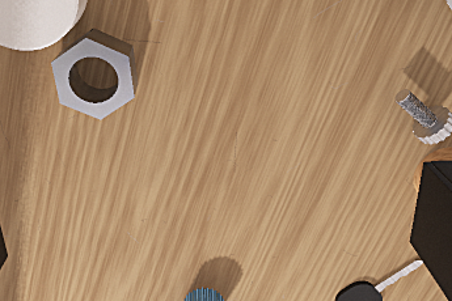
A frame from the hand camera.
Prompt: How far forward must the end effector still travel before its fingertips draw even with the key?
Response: Close to 11 cm.

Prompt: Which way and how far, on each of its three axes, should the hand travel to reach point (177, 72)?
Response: Shift 1 cm left, 0 cm up and 11 cm forward.

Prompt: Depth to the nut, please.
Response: About 20 cm.

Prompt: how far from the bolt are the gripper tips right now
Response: My estimate: 14 cm.

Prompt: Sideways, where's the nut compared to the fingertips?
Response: 5 cm left to line up with the nut.

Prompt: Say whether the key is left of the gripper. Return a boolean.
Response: False

